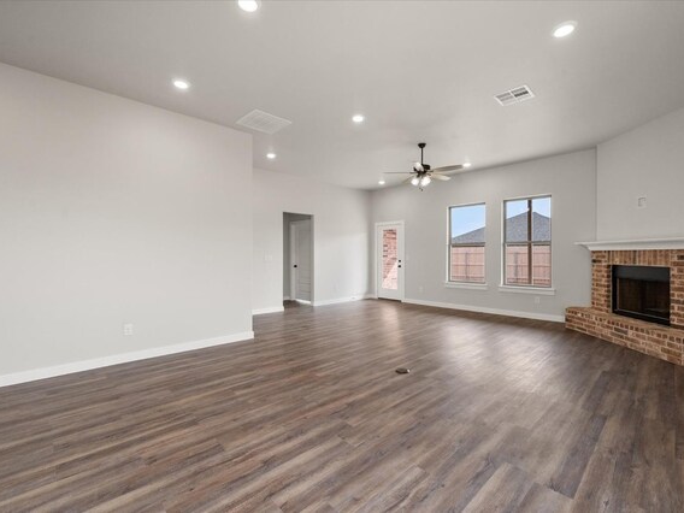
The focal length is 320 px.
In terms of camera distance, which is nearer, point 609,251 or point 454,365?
point 454,365

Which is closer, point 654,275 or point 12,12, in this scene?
point 12,12

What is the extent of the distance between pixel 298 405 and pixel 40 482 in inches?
63.9

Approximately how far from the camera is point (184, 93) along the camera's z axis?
144 inches

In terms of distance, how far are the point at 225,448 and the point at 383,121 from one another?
4.06m

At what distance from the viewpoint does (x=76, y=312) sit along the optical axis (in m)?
3.49

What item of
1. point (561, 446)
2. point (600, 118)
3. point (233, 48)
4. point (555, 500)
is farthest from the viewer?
point (600, 118)

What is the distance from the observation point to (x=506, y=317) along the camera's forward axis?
21.1 ft

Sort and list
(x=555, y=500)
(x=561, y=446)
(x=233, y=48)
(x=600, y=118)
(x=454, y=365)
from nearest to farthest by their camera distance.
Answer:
(x=555, y=500) < (x=561, y=446) < (x=233, y=48) < (x=454, y=365) < (x=600, y=118)

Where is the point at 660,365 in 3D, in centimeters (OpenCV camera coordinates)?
(364, 125, 373)

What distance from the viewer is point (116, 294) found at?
3.75m

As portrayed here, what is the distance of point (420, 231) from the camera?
26.5 feet

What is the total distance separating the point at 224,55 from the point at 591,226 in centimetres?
614

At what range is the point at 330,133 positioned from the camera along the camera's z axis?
15.8 feet

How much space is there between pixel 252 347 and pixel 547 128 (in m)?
5.22

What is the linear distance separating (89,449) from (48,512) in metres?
0.56

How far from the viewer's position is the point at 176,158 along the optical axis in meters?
4.20

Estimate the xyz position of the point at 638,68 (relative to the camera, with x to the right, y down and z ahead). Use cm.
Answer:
(289, -183, 317)

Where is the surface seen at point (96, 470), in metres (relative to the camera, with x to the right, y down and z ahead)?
(-1.47, 1.28, 1.92)

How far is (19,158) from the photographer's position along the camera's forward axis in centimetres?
320

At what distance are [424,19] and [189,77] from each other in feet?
7.78

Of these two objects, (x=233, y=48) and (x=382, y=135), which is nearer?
(x=233, y=48)

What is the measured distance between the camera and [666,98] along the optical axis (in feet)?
12.6
